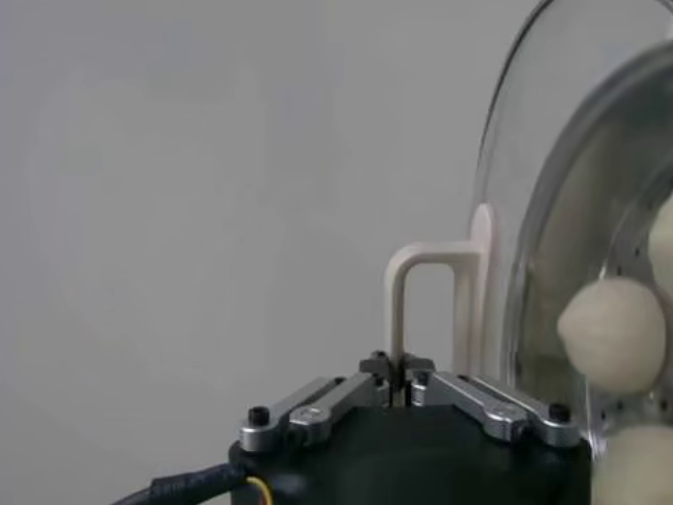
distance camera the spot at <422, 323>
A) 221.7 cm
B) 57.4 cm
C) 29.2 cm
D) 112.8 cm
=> B
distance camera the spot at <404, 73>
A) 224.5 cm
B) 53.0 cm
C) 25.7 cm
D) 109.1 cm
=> B
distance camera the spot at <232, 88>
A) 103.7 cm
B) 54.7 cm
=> B
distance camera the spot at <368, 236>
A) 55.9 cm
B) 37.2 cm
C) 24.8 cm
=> A
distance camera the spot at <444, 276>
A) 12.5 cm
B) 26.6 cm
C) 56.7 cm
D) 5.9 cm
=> C
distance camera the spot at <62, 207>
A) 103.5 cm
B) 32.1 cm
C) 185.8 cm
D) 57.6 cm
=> D
